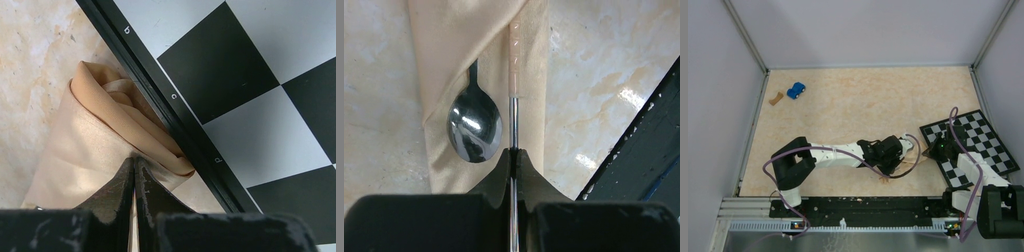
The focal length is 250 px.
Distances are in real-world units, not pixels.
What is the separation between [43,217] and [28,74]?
0.178 metres

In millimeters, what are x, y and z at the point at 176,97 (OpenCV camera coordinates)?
(3, -13, 112)

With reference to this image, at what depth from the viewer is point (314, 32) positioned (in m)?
0.083

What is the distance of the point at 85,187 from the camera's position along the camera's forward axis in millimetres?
171

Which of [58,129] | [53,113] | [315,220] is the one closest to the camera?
[315,220]

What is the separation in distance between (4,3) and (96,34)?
7.9 cm

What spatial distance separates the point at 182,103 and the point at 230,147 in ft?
0.094

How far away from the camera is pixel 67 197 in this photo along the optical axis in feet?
0.612

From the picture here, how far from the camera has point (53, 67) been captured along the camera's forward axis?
0.537ft

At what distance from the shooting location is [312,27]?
8.2 centimetres

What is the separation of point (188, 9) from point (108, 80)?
0.066 meters

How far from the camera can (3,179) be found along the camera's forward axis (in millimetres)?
269

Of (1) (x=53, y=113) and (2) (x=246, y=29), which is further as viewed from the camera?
(1) (x=53, y=113)

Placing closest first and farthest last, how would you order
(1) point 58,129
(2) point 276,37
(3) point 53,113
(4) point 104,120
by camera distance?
(2) point 276,37 → (4) point 104,120 → (1) point 58,129 → (3) point 53,113

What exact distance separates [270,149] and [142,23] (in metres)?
0.074

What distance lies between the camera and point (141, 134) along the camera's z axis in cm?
13.3

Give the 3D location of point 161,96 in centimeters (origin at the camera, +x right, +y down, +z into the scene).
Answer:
(-0.3, -1.4, 11.5)

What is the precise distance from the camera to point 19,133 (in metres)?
0.215

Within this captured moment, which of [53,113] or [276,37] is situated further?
[53,113]

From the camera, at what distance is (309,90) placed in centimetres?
9.0

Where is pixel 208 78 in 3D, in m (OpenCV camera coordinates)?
(0.016, -0.019, 0.103)

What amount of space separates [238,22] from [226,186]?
0.072 meters

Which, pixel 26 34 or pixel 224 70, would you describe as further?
pixel 26 34
